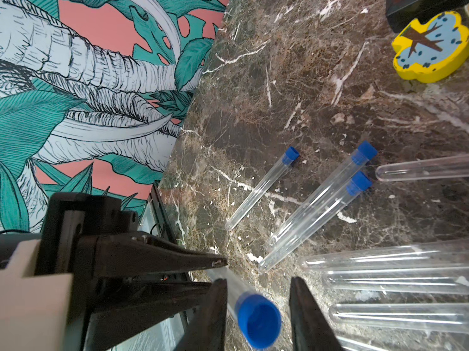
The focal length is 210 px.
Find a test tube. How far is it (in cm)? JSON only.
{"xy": [281, 166], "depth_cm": 28.2}
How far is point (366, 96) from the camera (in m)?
0.219
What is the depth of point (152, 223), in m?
0.609
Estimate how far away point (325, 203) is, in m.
0.222
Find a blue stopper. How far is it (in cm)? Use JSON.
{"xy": [258, 316], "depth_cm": 8.6}
